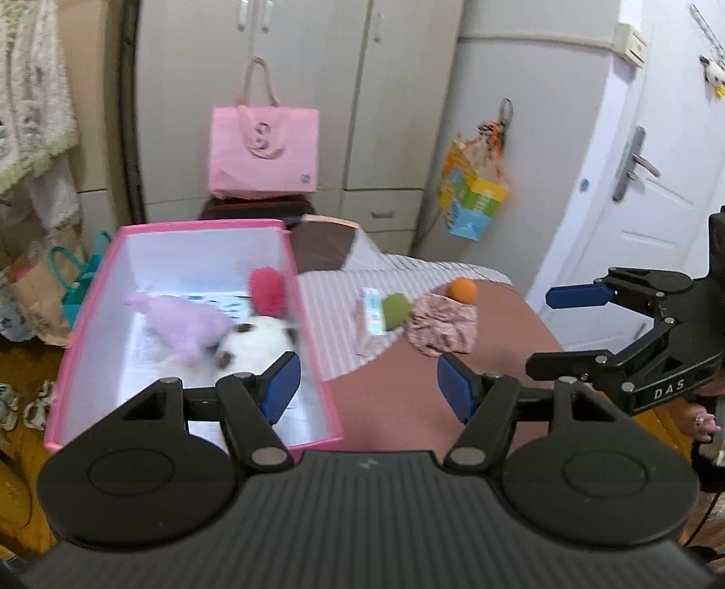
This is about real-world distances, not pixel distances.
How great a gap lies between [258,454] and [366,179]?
3.954ft

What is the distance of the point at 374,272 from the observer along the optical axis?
0.536m

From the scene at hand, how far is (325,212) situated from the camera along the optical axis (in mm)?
1216

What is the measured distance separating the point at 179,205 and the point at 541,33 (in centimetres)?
122.4

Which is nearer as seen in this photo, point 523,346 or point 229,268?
point 229,268

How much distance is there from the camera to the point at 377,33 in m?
0.869

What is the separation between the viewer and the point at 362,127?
1.062m

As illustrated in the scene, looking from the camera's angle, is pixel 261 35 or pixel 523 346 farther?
pixel 261 35

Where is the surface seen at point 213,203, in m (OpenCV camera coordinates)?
(-0.463, -0.233, 0.933)

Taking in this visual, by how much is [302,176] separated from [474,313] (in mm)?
677

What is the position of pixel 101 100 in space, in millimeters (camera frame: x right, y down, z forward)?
(-868, -588, 731)

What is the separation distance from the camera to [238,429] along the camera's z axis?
0.070 meters

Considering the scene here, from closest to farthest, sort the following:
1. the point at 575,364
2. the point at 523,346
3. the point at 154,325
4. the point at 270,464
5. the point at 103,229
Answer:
the point at 270,464 → the point at 575,364 → the point at 154,325 → the point at 523,346 → the point at 103,229

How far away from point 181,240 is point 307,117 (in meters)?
0.682

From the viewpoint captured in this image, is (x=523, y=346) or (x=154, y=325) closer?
(x=154, y=325)

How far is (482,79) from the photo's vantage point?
93.5 centimetres

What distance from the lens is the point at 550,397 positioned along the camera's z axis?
0.271 ft

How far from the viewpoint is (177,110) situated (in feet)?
2.600

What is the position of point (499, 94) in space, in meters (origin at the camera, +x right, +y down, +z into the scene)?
(0.409, -0.571, 0.873)

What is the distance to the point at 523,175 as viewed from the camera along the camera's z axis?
824 mm

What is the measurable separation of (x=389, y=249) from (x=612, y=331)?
1035mm

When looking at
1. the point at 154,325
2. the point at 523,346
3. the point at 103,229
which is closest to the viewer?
the point at 154,325

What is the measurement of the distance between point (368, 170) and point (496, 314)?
831mm
